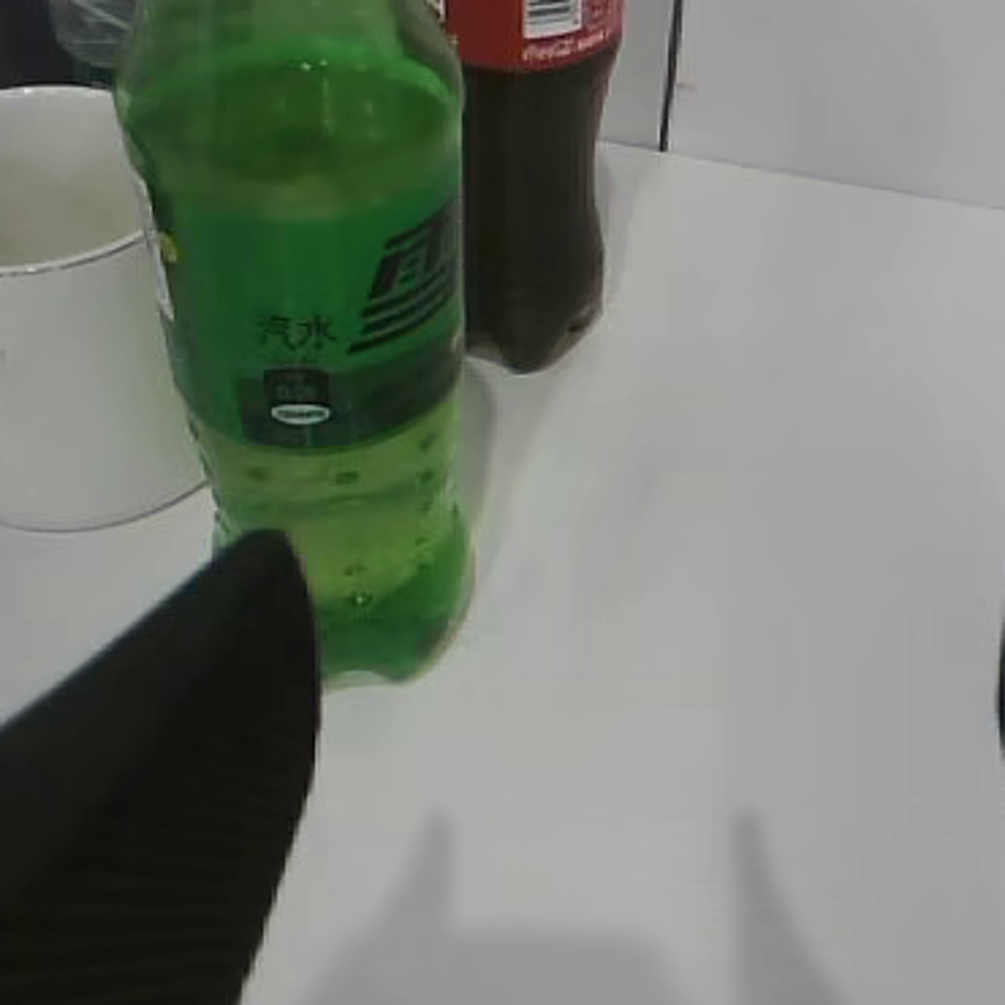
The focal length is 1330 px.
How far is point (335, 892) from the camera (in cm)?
26.0
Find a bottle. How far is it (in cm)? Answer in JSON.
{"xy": [291, 104], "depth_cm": 19.7}
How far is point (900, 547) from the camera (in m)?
0.338
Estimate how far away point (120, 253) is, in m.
0.286
